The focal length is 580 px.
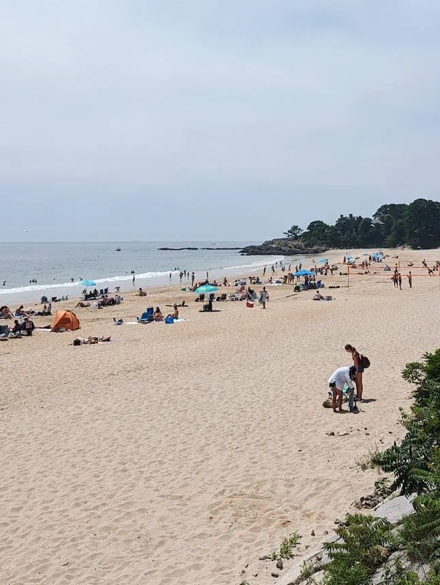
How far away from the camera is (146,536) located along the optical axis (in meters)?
8.40

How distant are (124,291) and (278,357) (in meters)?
42.4

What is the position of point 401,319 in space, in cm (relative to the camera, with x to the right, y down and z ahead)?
(864, 126, 2709)

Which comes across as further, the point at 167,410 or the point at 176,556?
the point at 167,410

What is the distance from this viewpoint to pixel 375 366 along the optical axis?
16.9 meters

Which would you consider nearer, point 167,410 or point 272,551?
point 272,551

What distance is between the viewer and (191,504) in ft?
30.0

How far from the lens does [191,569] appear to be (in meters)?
7.43

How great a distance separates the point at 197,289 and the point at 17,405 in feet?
112

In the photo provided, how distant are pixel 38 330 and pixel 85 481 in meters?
25.3

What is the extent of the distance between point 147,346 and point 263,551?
61.4 ft

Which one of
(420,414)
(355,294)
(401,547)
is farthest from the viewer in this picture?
(355,294)

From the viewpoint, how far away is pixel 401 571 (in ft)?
15.0

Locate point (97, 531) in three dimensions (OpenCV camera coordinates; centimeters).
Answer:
(-160, 318, 874)

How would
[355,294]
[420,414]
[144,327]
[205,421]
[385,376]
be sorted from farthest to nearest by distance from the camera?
[355,294], [144,327], [385,376], [205,421], [420,414]

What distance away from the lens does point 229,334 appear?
2817 centimetres

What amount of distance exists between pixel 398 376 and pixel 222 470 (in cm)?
699

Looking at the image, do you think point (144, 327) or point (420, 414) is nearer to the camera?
point (420, 414)

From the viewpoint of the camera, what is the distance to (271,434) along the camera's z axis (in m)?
11.8

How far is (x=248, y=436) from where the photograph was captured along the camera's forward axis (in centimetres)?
1179

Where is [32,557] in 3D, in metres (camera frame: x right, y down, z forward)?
(-2.31, 3.28, 8.29)

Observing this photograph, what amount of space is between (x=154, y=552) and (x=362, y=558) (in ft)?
11.6

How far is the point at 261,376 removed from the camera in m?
17.3
